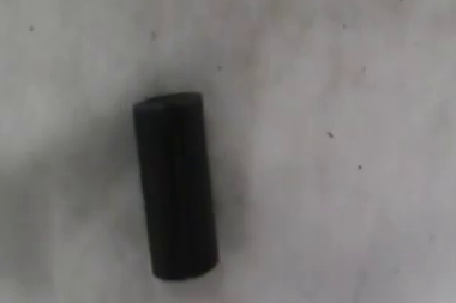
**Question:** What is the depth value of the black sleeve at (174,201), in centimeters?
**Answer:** 13.0 centimeters.

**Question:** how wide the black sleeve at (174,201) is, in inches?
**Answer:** 0.6 inches.

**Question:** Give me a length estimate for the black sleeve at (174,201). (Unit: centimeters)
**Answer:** 4.1 centimeters.

